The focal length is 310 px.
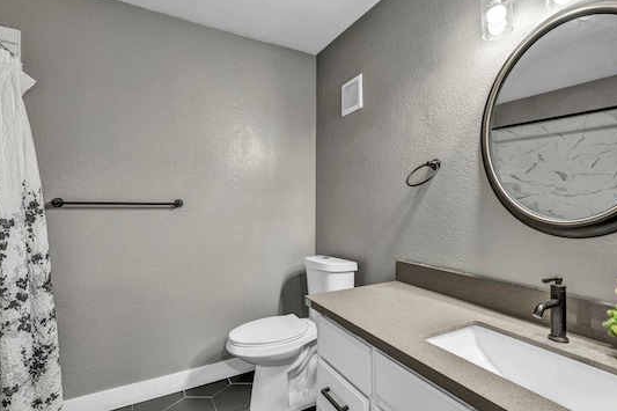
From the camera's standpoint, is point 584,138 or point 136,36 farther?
point 136,36

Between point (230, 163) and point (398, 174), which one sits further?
point (230, 163)

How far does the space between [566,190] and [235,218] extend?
5.95ft

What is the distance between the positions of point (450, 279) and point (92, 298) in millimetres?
1923

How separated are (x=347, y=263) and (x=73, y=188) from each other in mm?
1622

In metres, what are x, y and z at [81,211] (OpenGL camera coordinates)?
(-1.27, -0.04, -1.77)

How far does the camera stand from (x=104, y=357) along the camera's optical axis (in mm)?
1802

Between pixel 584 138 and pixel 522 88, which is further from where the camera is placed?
pixel 522 88

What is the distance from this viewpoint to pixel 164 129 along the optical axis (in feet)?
6.50

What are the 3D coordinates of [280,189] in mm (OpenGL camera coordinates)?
(-206, 119, -2339)

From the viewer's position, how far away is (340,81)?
2.19 m

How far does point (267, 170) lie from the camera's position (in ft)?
7.52

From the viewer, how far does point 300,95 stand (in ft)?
7.99

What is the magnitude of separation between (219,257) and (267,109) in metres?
1.13

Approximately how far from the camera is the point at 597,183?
91 centimetres

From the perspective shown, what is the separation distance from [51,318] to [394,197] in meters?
1.85

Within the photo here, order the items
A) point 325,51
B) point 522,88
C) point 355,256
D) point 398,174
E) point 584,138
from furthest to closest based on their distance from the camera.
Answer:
point 325,51
point 355,256
point 398,174
point 522,88
point 584,138

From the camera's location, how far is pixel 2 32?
5.26 feet

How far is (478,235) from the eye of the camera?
1.26 m

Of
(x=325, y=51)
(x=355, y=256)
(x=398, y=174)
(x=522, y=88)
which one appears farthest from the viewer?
(x=325, y=51)

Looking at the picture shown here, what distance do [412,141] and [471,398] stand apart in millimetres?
1228

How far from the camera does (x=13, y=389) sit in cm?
134

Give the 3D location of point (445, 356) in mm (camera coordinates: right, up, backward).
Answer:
(351, -386, -770)
